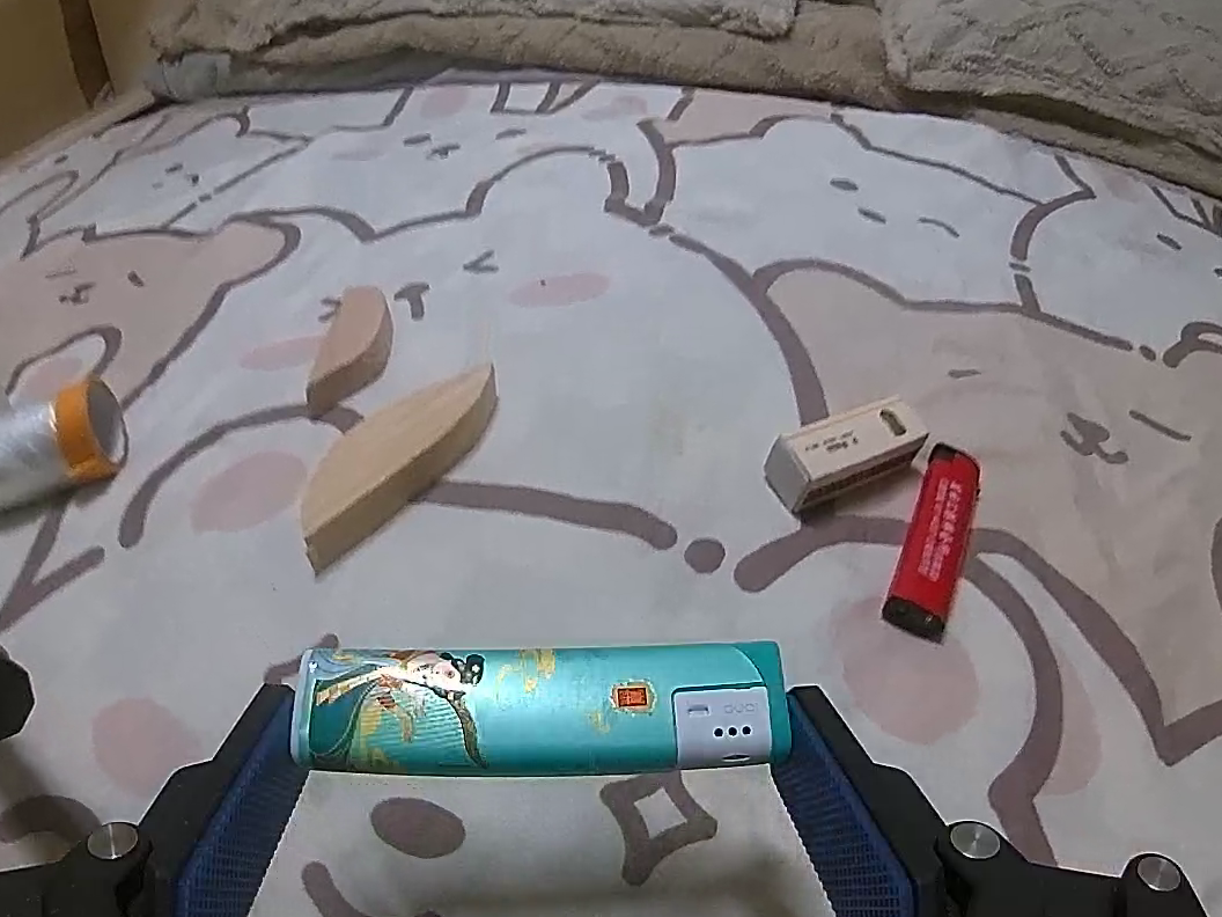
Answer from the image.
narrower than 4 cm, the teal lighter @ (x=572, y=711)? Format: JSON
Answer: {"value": true}
